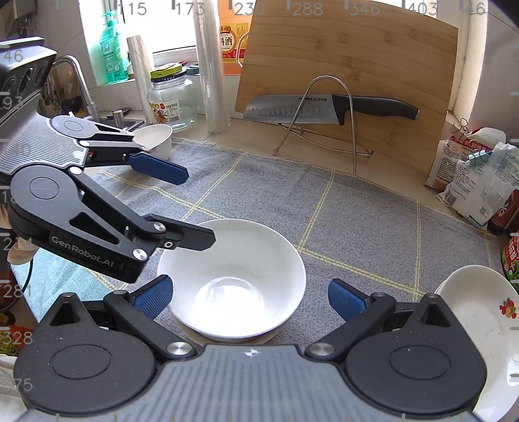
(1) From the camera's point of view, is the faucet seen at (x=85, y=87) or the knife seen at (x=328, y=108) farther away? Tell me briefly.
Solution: It's the faucet.
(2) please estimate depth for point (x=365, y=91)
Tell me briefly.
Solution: That's 0.293 m.
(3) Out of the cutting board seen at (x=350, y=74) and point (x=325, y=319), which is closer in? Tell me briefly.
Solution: Looks like point (x=325, y=319).
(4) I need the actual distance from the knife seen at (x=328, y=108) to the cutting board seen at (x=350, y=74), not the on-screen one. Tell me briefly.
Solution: 0.068 m
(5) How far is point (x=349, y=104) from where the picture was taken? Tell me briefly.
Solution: It's 0.301 m away.
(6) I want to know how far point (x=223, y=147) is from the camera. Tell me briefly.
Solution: Close to 0.433 m.
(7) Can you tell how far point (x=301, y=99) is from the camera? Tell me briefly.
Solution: I'd estimate 0.339 m.
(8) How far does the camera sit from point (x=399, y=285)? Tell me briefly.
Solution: Roughly 0.231 m.
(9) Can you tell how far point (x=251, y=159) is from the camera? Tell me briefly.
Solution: Roughly 0.391 m from the viewpoint.
